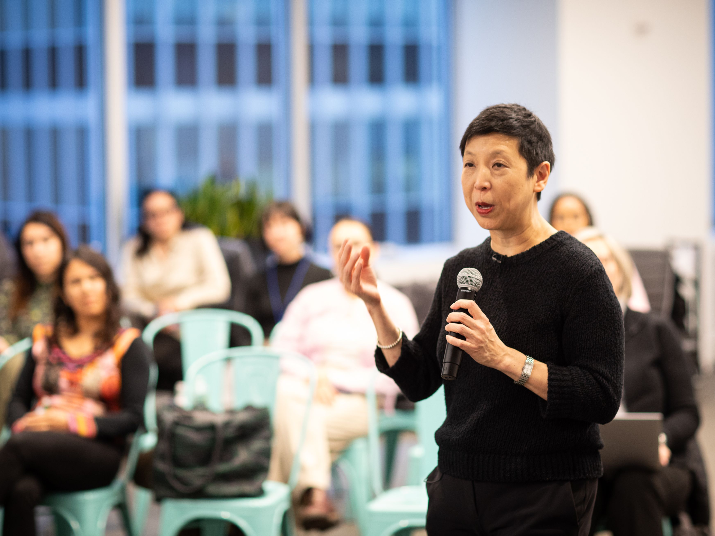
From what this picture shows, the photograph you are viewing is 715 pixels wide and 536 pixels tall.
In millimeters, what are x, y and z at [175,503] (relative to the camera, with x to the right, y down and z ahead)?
(-546, 707, 5294)

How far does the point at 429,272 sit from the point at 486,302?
915 centimetres

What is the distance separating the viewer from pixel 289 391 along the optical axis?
655cm

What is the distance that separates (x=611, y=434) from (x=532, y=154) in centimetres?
213

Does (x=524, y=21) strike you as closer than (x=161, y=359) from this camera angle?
No

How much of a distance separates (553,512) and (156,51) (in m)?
8.43

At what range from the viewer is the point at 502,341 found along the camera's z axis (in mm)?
2761

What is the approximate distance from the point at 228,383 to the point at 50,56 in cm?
395

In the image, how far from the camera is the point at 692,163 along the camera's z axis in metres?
12.2

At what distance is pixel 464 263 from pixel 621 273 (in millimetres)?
2155

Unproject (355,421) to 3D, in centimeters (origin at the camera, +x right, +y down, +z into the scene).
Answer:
(-1, 57, 654)

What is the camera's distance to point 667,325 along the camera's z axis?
213 inches

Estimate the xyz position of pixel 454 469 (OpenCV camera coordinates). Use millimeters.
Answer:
(159, 331, 2890)

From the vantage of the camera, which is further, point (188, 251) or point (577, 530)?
point (188, 251)

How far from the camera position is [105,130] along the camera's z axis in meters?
10.3

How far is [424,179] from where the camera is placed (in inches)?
513

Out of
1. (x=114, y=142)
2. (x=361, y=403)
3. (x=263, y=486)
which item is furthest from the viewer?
(x=114, y=142)

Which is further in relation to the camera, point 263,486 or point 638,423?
point 263,486

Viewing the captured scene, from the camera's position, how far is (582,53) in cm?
1108

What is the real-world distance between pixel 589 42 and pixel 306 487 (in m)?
5.76

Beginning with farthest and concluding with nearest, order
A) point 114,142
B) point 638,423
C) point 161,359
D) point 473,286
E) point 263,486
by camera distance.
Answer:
point 114,142
point 161,359
point 263,486
point 638,423
point 473,286

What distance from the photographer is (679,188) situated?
12.1 m

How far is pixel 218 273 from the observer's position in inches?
346
